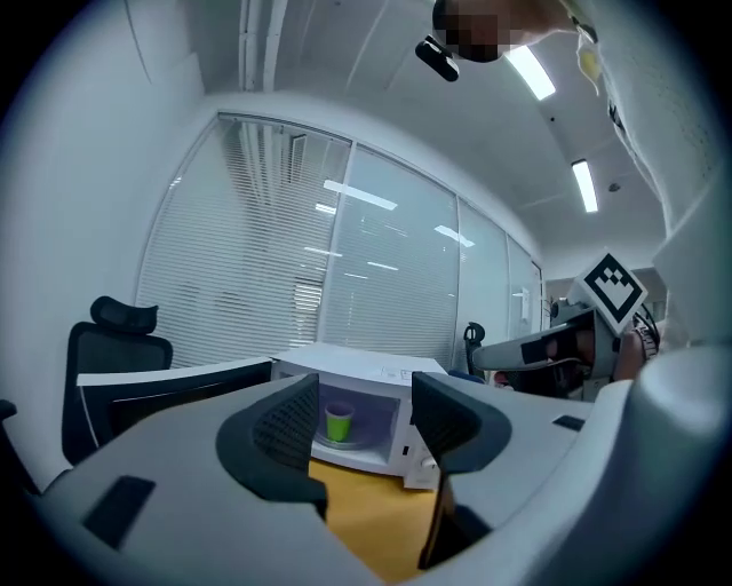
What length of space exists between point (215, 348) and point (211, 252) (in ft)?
1.743

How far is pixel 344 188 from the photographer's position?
3.609 feet

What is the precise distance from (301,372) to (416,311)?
1.045 m

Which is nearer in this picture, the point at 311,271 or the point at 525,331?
the point at 311,271

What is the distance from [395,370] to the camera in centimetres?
41.4

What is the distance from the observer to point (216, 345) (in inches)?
28.92

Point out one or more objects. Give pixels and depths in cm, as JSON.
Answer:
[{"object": "cup", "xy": [340, 425], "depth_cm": 36.9}]

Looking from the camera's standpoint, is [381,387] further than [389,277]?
No

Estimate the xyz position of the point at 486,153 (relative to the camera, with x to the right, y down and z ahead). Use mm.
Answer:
(1871, -2128, 1934)

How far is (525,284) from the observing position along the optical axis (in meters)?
2.306

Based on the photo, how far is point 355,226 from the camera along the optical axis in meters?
1.110

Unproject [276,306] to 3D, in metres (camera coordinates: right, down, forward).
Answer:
(-0.503, 0.090, 0.889)

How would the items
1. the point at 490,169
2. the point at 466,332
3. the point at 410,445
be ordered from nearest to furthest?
the point at 410,445 → the point at 466,332 → the point at 490,169

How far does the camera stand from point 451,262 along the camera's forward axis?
57.93 inches

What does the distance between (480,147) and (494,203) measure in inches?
36.24

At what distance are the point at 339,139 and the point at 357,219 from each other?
750mm

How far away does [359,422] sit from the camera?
0.413m

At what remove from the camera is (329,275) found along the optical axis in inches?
40.05
